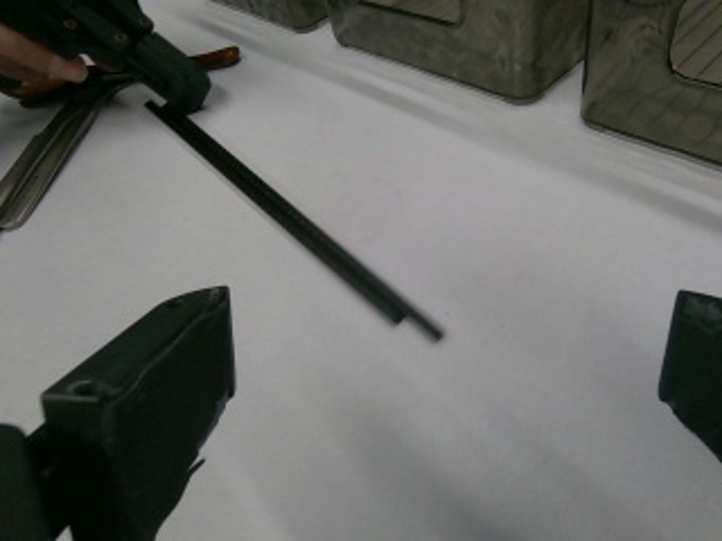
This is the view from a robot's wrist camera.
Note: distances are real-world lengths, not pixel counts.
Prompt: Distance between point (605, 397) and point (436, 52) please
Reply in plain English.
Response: Best guess: 18.6 cm.

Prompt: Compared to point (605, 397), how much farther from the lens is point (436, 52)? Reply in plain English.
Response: 11.3 cm, approximately.

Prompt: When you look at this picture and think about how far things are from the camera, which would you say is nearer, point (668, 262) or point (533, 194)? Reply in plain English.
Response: It looks like point (668, 262) is nearer.

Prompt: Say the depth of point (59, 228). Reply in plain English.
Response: Somewhere near 25.7 cm.

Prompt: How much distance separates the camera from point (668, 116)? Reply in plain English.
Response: It's about 17.4 cm away.

